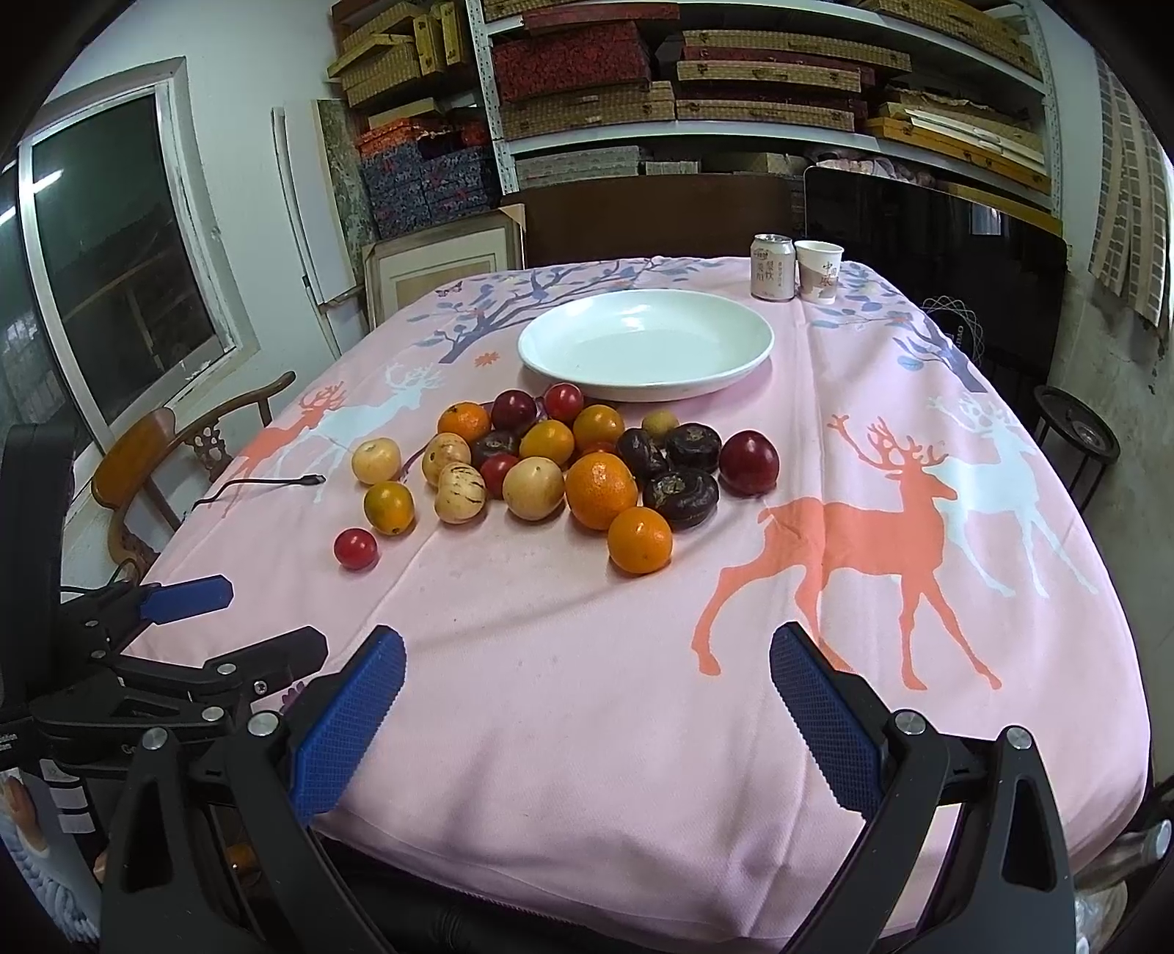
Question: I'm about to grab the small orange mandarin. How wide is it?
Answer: roughly 3.7 cm

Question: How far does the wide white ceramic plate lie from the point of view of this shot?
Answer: roughly 46.3 cm

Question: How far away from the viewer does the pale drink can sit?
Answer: roughly 52.0 cm

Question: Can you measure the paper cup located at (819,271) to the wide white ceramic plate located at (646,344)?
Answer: roughly 29.6 cm

